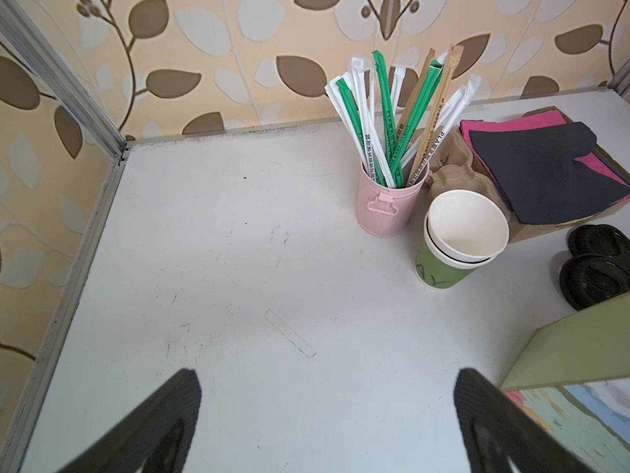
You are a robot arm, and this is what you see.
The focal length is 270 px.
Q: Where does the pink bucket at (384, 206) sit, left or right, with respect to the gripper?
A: Right
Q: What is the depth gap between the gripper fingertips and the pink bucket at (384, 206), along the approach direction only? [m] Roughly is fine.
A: 0.30m
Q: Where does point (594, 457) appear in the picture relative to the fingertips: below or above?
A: Below
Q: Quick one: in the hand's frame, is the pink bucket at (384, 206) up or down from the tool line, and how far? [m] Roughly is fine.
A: 0.06m down
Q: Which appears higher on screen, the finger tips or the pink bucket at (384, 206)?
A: The pink bucket at (384, 206)
